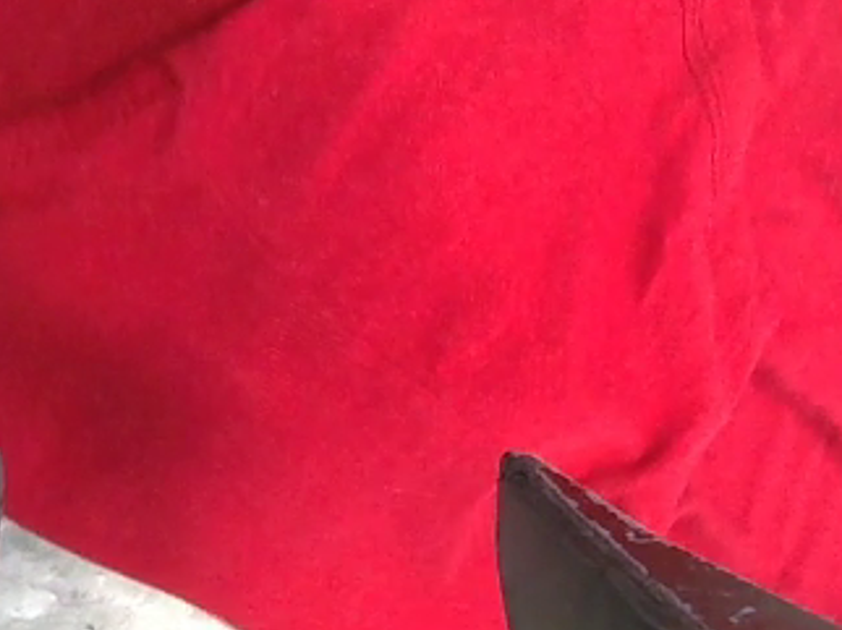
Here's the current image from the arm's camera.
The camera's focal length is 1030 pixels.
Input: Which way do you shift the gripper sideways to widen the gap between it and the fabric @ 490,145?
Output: left
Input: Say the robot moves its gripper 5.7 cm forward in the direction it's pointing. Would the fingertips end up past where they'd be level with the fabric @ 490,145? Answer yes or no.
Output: no
